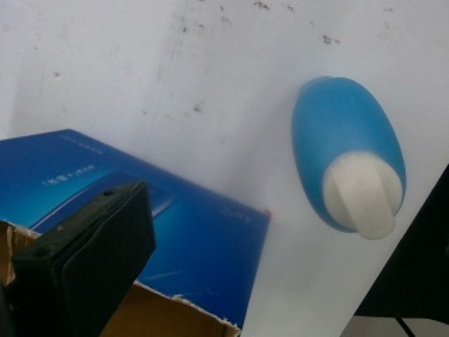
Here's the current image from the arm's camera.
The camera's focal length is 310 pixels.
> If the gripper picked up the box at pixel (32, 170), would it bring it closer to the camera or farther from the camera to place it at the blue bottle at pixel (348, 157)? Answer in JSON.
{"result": "closer"}
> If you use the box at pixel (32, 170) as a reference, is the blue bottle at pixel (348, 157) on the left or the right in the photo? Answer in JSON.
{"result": "right"}
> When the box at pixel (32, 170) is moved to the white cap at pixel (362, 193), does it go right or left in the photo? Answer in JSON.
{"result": "right"}
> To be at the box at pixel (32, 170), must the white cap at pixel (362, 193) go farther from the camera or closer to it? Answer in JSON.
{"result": "farther"}
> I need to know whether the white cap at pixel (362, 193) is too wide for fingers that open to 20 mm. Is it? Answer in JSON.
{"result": true}
